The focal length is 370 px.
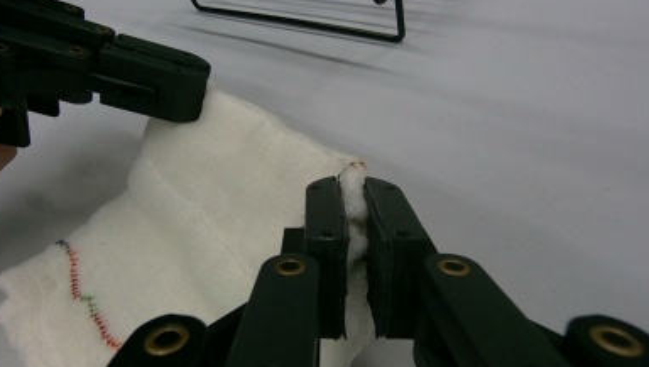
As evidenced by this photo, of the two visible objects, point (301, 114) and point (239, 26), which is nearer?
point (301, 114)

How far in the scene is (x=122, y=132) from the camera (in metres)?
0.238

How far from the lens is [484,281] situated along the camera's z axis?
0.210 feet

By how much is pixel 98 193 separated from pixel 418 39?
20.8 cm

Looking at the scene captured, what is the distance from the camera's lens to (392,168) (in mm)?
169

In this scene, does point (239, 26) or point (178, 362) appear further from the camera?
point (239, 26)

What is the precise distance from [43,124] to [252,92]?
0.561ft

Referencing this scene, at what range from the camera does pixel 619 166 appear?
144 millimetres

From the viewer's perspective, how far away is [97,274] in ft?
0.521

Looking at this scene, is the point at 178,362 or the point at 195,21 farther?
the point at 195,21

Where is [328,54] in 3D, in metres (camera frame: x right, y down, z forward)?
(0.003, -0.082, 0.233)

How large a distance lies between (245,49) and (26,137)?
0.150 meters

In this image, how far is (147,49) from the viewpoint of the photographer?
0.151 meters

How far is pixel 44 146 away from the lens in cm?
25.1

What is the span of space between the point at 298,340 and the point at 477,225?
0.369 ft

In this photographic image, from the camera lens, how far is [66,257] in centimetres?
17.0

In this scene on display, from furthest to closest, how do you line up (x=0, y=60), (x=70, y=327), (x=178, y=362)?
(x=70, y=327)
(x=0, y=60)
(x=178, y=362)

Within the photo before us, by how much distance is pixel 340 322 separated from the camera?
7.7 centimetres

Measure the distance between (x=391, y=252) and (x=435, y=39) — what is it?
181 mm

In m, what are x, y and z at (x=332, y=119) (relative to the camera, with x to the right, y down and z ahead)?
(0.004, -0.034, 0.198)

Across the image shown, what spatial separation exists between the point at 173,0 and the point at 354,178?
0.336m

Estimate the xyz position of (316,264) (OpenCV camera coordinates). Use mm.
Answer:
(-1, 15, 68)

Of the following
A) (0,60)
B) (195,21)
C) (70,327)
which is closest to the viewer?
(0,60)
